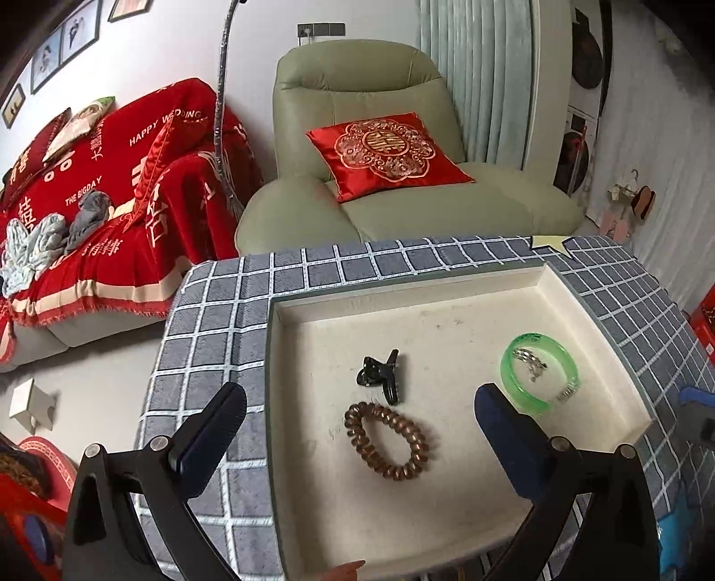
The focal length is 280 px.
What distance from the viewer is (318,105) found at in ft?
2.675

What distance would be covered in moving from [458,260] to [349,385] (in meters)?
0.206

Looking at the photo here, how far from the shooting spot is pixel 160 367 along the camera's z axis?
201 millimetres

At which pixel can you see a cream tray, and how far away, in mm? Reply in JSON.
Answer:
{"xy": [477, 335], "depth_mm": 225}

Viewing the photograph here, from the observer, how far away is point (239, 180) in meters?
0.954

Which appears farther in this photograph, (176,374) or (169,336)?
(169,336)

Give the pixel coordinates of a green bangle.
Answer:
(539, 373)

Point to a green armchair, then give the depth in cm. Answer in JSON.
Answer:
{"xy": [380, 148], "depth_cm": 71.2}

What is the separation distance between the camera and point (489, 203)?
24.62 inches

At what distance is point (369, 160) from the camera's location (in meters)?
0.695

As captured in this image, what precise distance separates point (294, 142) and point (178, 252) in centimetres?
55.5

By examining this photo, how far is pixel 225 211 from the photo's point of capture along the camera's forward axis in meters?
0.614

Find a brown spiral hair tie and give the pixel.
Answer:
(387,440)

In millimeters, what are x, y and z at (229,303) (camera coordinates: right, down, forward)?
(-137, -3, 266)

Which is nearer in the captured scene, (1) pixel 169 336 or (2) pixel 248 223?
(1) pixel 169 336

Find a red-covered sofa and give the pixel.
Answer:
(123, 267)

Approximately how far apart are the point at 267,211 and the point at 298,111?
572 millimetres

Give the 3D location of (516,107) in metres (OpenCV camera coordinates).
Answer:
(0.606, -0.772, 0.734)

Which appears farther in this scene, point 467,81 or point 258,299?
point 467,81

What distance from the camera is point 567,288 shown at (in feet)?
0.741

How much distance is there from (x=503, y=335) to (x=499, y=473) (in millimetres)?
124

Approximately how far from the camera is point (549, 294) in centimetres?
25.3
